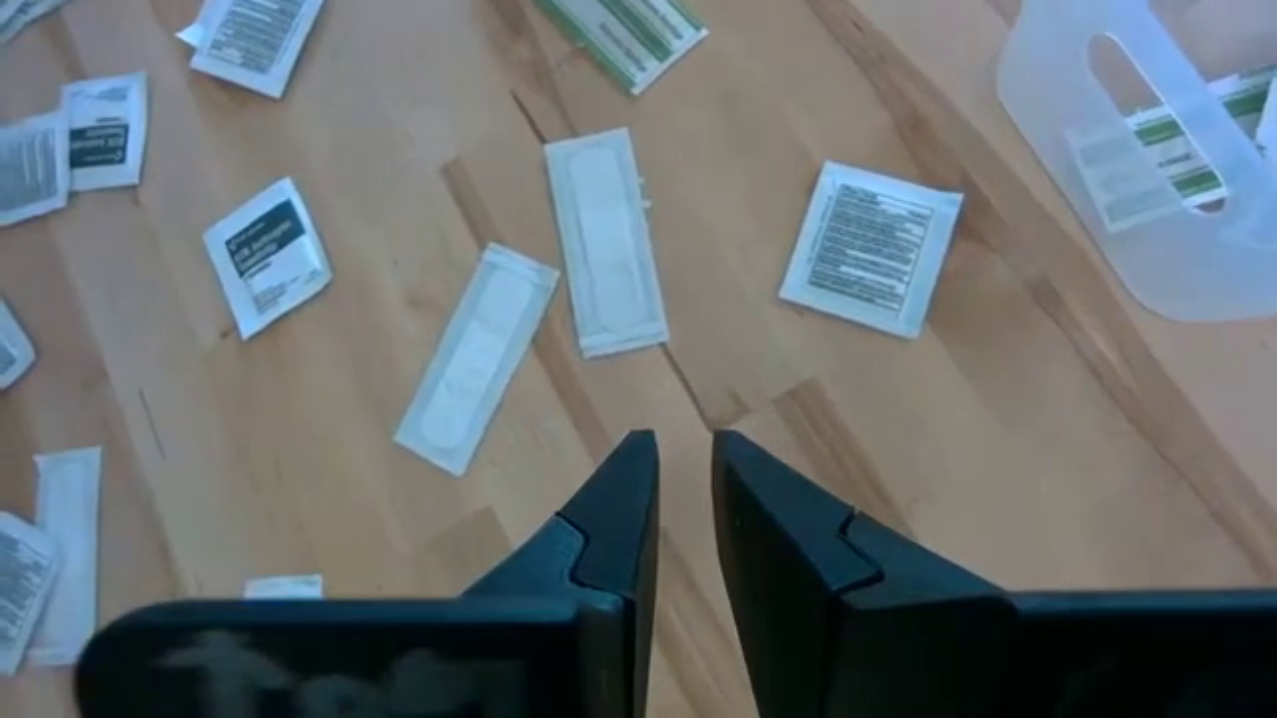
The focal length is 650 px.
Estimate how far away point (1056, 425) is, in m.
0.220
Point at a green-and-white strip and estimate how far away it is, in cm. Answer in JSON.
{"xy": [635, 32], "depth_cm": 26.8}
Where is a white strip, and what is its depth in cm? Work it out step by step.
Location: (485, 342)
Opposite edges: (427, 459), (528, 257)
Apparent size = sqrt((528 - 427)^2 + (459 - 257)^2) = 226 px
True size: about 9.0 cm
Depth = focal length * true size / apparent size = 650 * 9.0 / 226 = 25.9 cm
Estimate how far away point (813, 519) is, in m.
0.074
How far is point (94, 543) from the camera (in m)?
0.277
